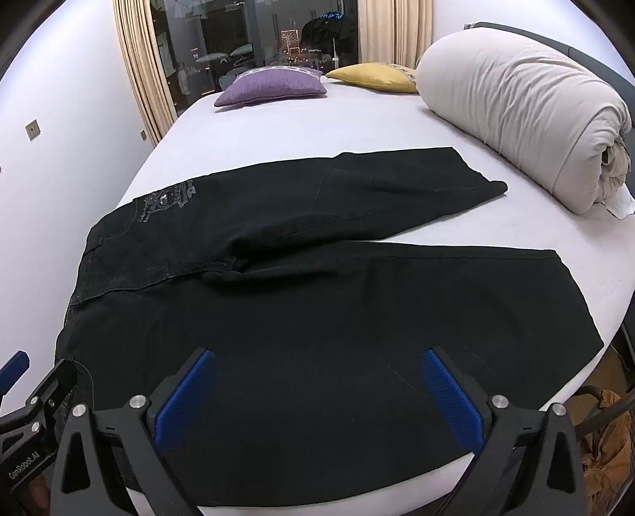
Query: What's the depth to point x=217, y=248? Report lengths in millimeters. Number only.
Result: 253
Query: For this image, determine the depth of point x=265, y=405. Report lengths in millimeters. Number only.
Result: 164
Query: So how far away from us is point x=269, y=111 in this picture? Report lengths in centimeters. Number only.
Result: 65.7
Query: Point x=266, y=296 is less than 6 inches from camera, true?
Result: Nope
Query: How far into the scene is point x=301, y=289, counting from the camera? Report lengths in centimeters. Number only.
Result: 23.2
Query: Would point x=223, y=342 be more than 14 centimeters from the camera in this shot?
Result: Yep
